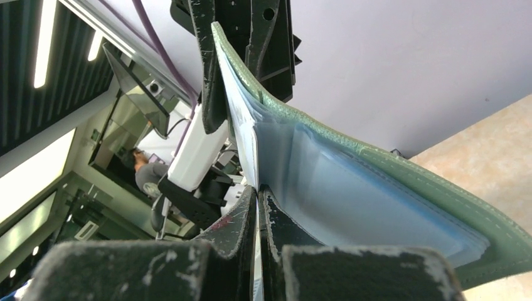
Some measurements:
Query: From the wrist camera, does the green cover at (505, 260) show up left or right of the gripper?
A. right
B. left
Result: A
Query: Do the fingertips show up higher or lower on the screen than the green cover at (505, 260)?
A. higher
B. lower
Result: A
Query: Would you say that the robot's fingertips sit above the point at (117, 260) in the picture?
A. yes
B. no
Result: A
